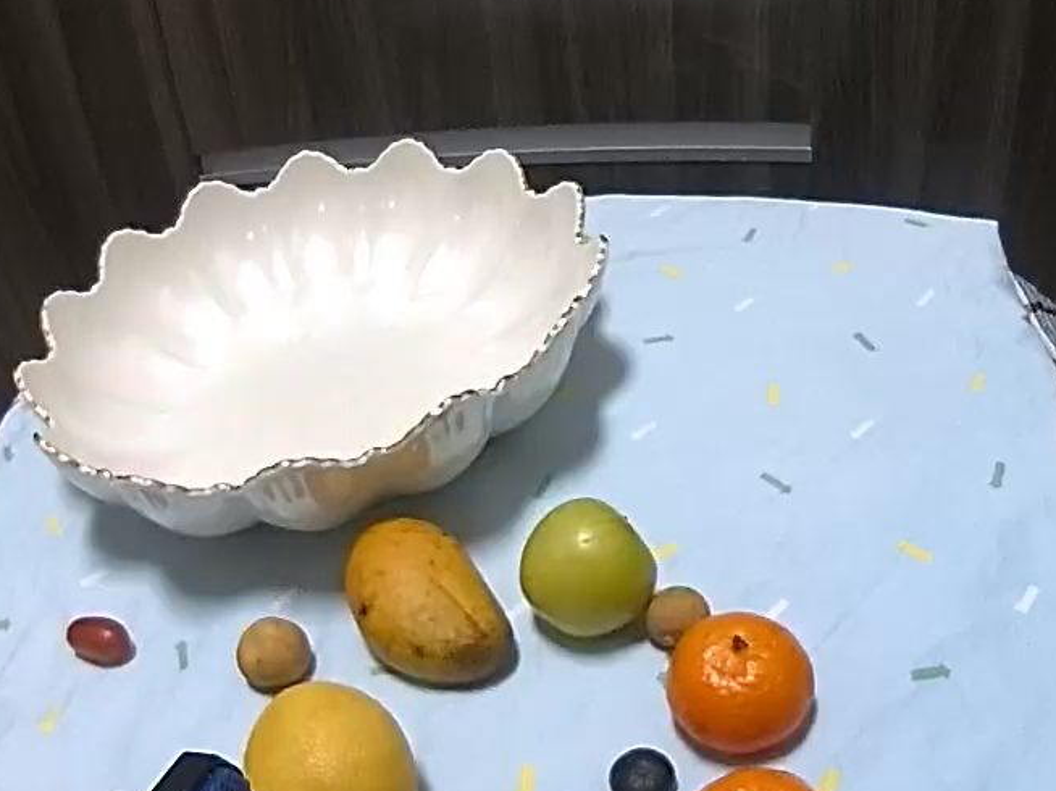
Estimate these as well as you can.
1. Should a gripper that must stay clear of the small brown fruit at [268, 649] avoid moving left from the green apple, as seen by the camera?
[A] yes
[B] no
A
2. Which side of the small brown fruit at [268, 649] is the green apple not on, right or left?
[A] right
[B] left
B
